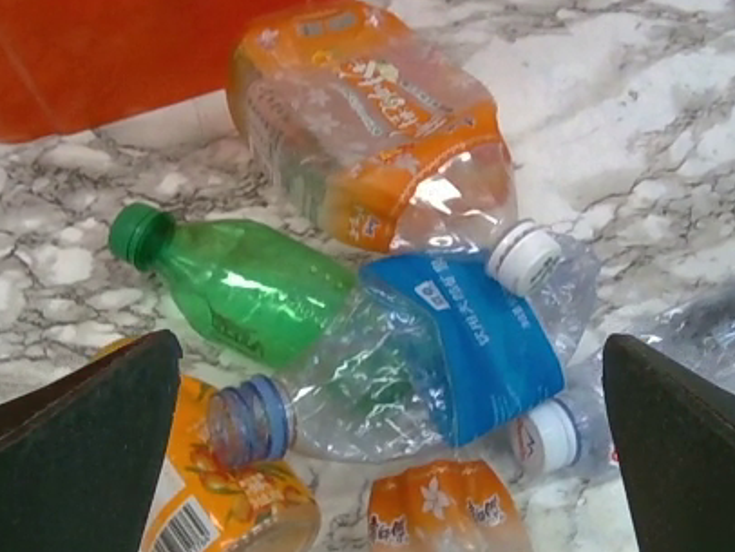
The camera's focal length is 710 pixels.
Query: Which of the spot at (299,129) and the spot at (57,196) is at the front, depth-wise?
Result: The spot at (299,129).
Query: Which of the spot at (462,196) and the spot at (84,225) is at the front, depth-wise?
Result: The spot at (462,196).
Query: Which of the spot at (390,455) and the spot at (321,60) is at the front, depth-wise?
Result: The spot at (390,455).
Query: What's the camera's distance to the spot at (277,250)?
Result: 32.8 cm.
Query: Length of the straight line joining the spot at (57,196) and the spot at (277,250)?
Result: 14.6 cm.
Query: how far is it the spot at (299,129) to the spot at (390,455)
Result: 14.9 cm.
